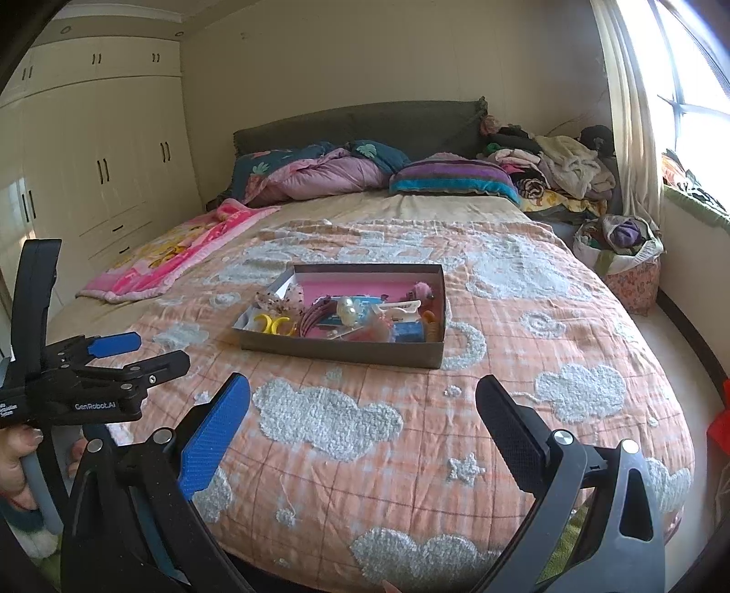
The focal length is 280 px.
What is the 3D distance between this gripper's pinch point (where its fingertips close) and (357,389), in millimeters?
204

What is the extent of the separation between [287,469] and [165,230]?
9.280 ft

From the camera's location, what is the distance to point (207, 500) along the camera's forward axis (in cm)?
21.2

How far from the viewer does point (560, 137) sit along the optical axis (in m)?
1.349

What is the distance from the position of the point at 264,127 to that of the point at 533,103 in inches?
90.09

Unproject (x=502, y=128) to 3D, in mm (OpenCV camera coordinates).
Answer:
(1015, -1239, 1570)

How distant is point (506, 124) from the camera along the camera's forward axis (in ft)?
5.346

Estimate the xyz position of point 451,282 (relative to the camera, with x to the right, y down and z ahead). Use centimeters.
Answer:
(16.8, -3.3, 51.2)

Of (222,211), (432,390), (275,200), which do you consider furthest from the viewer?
(275,200)

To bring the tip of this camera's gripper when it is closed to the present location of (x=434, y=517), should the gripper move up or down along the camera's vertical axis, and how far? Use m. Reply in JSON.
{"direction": "down", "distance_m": 0.154}

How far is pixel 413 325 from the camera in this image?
0.365 meters

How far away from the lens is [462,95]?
168.5 cm

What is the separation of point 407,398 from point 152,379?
255 mm

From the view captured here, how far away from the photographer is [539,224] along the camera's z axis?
724 mm

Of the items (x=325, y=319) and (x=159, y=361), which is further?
(x=325, y=319)

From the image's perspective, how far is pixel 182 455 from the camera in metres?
0.060

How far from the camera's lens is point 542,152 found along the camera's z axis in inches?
53.90

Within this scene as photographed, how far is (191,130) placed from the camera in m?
2.174

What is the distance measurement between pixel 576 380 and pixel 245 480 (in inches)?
15.86

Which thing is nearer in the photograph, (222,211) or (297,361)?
(297,361)

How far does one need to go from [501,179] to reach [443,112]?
3.357 ft

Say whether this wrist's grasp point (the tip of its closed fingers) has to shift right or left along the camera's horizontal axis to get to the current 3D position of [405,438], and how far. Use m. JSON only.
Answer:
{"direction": "right", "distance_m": 0.042}

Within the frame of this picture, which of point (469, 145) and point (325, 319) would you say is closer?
point (325, 319)

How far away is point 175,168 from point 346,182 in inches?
83.79

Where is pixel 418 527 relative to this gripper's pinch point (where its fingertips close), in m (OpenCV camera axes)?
(0.047, 0.162, 0.050)

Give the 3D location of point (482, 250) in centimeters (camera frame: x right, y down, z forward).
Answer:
(29.2, -11.9, 63.3)

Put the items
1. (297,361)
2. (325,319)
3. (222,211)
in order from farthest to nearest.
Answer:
(222,211), (325,319), (297,361)
